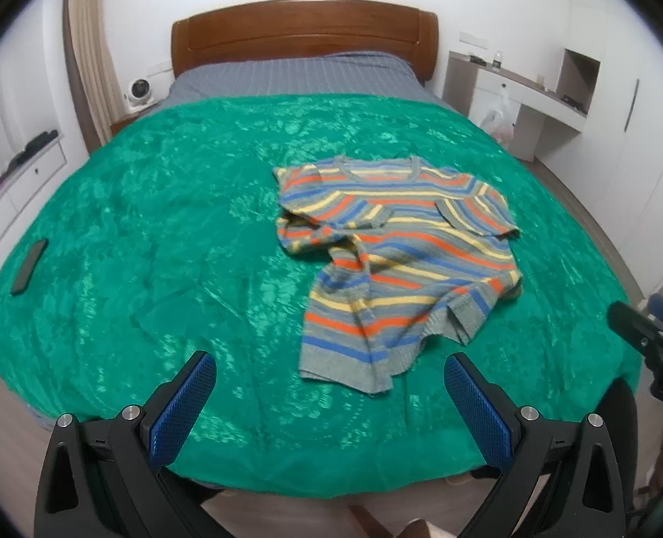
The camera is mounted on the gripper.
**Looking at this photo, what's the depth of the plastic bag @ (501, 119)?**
51.0 inches

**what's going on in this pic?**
A robot's two grippers are in front of a bed where a striped top is lying on a shiny green cover.

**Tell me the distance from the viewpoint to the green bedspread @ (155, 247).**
14.1 inches

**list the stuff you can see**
A bed with a wooden headboard, a green cover, a striped top, a dark remote-like object, a white camera-like device, white furniture, a clear plastic bag, a curtain and two black grippers with blue pads.

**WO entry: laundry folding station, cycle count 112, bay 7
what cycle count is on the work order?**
112 cycles

